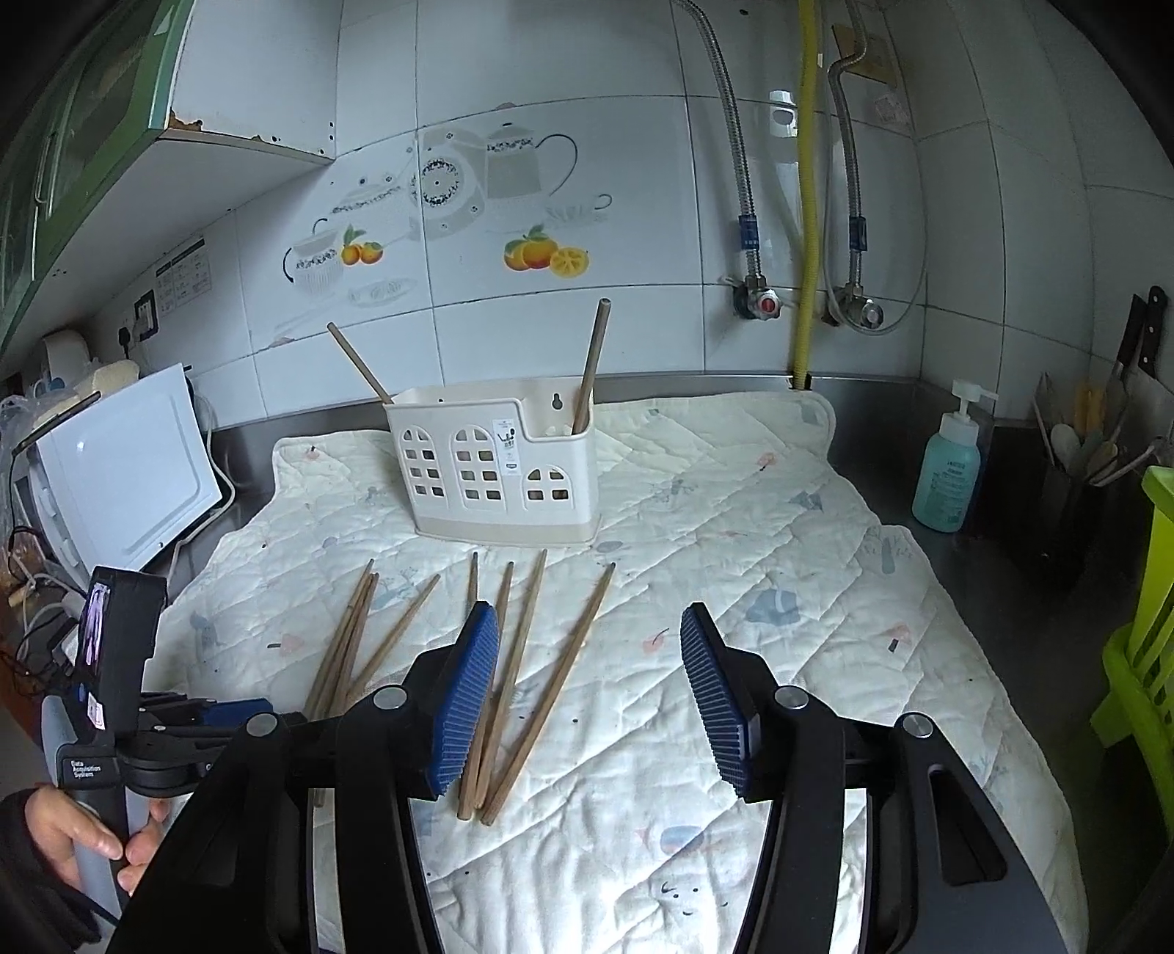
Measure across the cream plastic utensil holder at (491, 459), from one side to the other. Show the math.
Physical size ≈ 15.6 cm
Edges: (487, 381), (498, 543)
Apparent size = √((498 − 487)² + (543 − 381)²) = 162 px
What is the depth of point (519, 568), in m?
0.387
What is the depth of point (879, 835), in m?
0.050
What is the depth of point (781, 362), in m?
0.512
